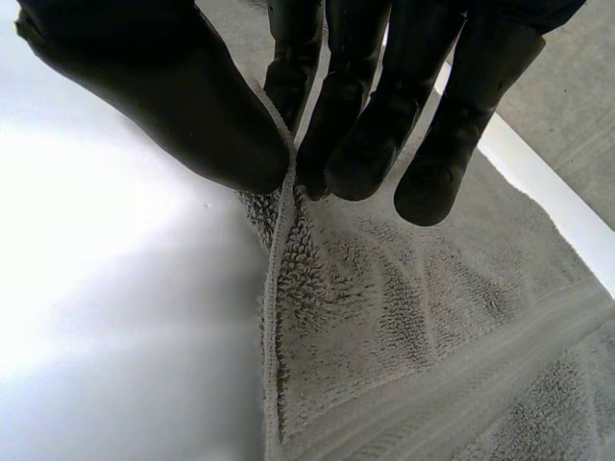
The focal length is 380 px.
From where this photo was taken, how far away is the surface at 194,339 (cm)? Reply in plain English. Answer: 15.2 centimeters.
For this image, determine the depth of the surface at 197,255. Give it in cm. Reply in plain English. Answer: Roughly 17.4 centimeters.
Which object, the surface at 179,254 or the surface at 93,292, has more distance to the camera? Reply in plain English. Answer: That would be the surface at 179,254.
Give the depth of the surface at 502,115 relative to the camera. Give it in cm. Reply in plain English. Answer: About 64.9 centimeters.
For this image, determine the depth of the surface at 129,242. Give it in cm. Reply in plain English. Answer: Depth: 16.6 centimeters.
